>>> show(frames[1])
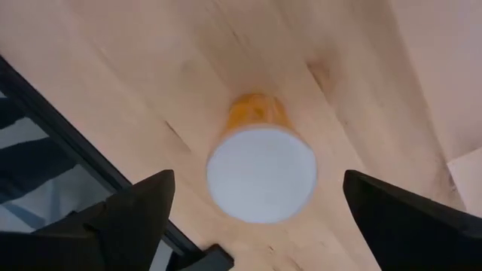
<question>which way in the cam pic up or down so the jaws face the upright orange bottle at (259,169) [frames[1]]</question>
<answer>up</answer>
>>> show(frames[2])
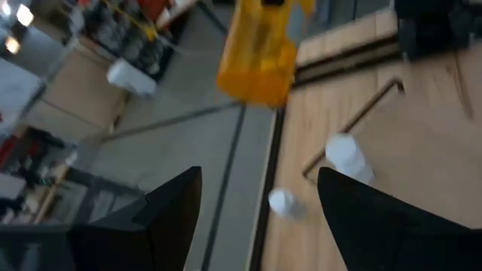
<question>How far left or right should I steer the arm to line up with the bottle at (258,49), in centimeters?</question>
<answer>left: 0.3</answer>
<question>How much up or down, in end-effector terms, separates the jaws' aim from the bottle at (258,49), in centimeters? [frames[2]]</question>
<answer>up: 5.5</answer>
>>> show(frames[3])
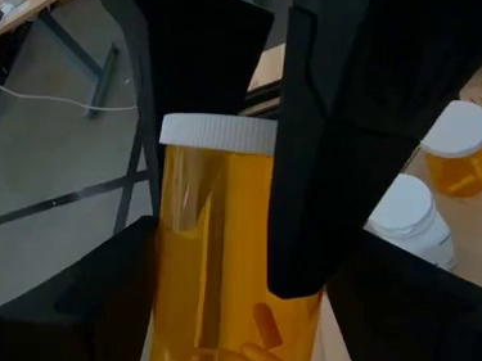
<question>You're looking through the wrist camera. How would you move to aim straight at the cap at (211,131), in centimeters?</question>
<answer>left: 0.9, then up: 3.3</answer>
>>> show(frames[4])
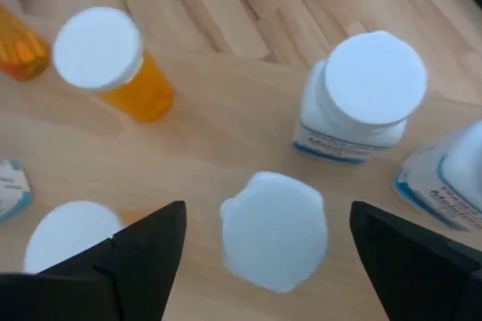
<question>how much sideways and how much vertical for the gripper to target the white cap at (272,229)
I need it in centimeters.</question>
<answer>right: 0.0, then down: 0.6</answer>
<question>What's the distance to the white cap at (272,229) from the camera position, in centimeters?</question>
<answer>10.8</answer>
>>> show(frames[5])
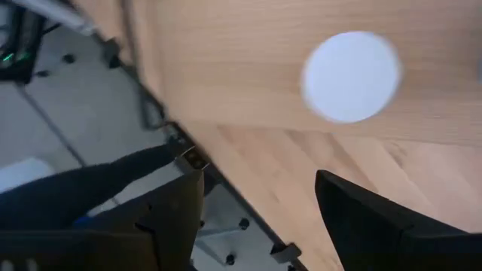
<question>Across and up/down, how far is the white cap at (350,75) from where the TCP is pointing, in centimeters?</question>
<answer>right: 4.4, then up: 4.2</answer>
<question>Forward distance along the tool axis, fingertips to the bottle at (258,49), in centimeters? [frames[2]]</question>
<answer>2.3</answer>
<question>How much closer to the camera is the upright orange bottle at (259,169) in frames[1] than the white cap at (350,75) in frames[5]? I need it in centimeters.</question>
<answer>2.6</answer>
